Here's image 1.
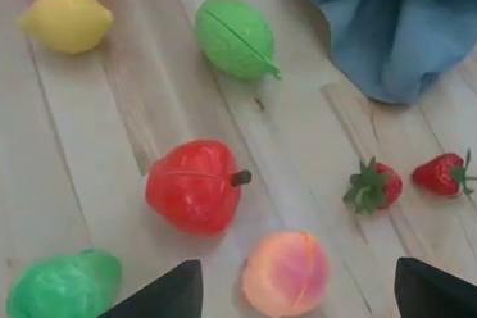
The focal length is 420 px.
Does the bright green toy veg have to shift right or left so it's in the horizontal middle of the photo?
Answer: right
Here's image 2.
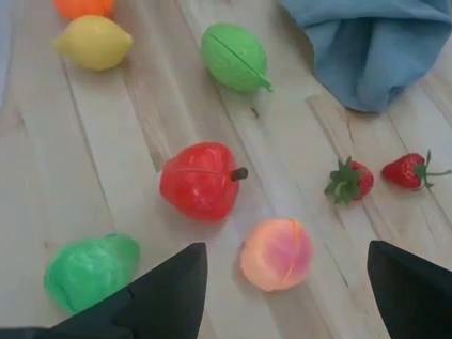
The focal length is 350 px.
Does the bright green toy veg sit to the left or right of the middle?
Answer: left
